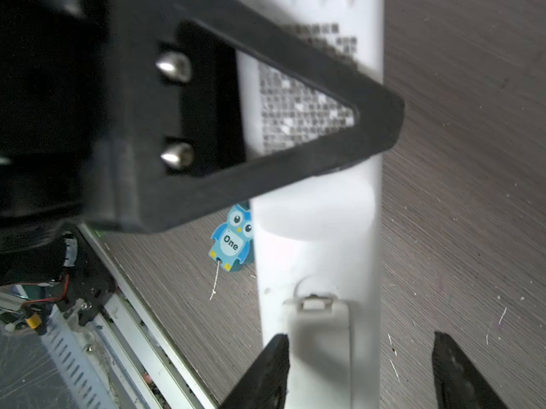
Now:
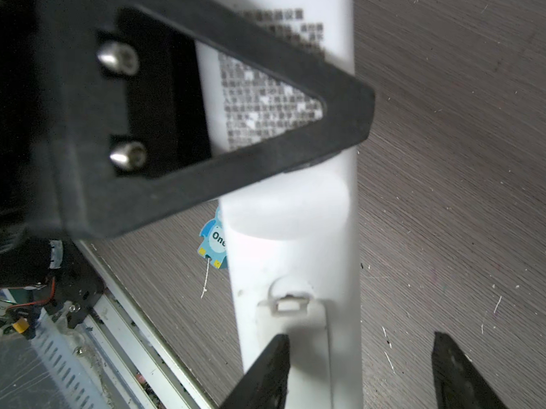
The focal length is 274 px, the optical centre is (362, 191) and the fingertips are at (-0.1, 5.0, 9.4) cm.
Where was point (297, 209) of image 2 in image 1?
[327, 214]
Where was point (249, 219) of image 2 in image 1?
[278, 220]
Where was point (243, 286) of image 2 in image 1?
[270, 284]
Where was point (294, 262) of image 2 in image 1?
[320, 263]
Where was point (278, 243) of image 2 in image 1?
[305, 244]
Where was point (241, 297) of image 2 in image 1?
[268, 295]
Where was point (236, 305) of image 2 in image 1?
[261, 303]
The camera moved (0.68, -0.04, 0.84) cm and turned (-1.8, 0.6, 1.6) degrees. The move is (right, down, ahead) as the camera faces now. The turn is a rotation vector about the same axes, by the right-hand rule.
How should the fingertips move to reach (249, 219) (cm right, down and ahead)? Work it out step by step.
Match in image 1: (278, 220)
Lens distortion: small
With the camera's turn undone = (278, 220) rotated by (1.8, -0.6, -1.6) degrees = (276, 214)
Parallax in x = 276 - 249 = 27 px
Pixels from centre = 276 - 362 = -86 px
Depth = (focal length * move right - pixels from centre * move ahead) / parallax = (274 * 0.68 - (-86) * 0.84) / 27 = (186.32 - (-72.24)) / 27 = 258.56 / 27 = 9.6 cm
Right of the camera = (x - centre x) * depth / focal length = (249 - 362) * 9.6 / 274 = -4.0 cm
Down from the camera = (y - centre y) * depth / focal length = (219 - 191) * 9.6 / 274 = 1.0 cm
From the fingertips = (right, down, depth) - fingertips = (-4.0, 1.0, 9.6) - (-0.1, 5.0, 9.4) = (-3.9, -4.0, 0.2) cm
Would the fingertips close on that exact spot? no
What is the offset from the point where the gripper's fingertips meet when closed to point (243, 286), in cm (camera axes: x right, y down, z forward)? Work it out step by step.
Match in image 1: (270, 284)
Lens distortion: small
With the camera's turn undone = (270, 284) rotated by (1.8, -0.6, -1.6) degrees = (270, 277)
Parallax in x = 270 - 243 = 27 px
Pixels from centre = 270 - 362 = -92 px
Depth = (focal length * move right - pixels from centre * move ahead) / parallax = (274 * 0.68 - (-92) * 0.84) / 27 = (186.32 - (-77.28)) / 27 = 263.6 / 27 = 9.8 cm
Right of the camera: about -4.2 cm
Down from the camera: about 3.2 cm
From the fingertips = (right, down, depth) - fingertips = (-4.2, 3.2, 9.8) - (-0.1, 5.0, 9.4) = (-4.1, -1.8, 0.4) cm
Would the fingertips close on that exact spot? maybe
